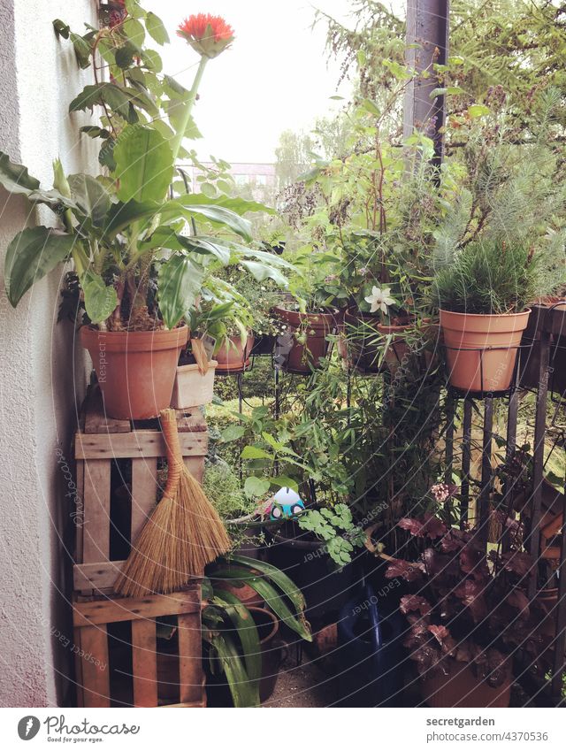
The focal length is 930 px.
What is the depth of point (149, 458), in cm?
213.3
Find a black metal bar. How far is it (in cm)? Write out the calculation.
Pixel: (538, 455)
Opposite edges: (532, 595), (543, 322)
Size in the image = √((543 − 532)² + (595 − 322)²) = 273 px
Real size ≈ 67.9 cm
Distance from the camera = focal length × real size / size in the image = 930 × 67.9 / 273 = 231.3 cm
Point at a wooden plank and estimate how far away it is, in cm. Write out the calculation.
Pixel: (135, 444)
Opposite edges: (75, 448), (206, 442)
Size in the image = √((206 − 75)² + (448 − 442)²) = 131 px
Real size ≈ 29.8 cm
Distance from the camera = focal length × real size / size in the image = 930 × 29.8 / 131 = 211.6 cm
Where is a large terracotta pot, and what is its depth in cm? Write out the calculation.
Pixel: (134, 369)
Opposite edges: (112, 331), (159, 411)
Size in the image = √((159 − 112)² + (411 − 331)²) = 93 px
Real size ≈ 20.7 cm
Distance from the camera = focal length × real size / size in the image = 930 × 20.7 / 93 = 207.0 cm
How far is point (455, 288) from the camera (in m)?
2.286
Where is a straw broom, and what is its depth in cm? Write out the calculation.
Pixel: (174, 530)
Opposite edges: (160, 592), (174, 411)
Size in the image = √((174 − 160)² + (592 − 411)²) = 182 px
Real size ≈ 41.6 cm
Distance from the camera = focal length × real size / size in the image = 930 × 41.6 / 182 = 212.6 cm
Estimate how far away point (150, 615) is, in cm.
213.4
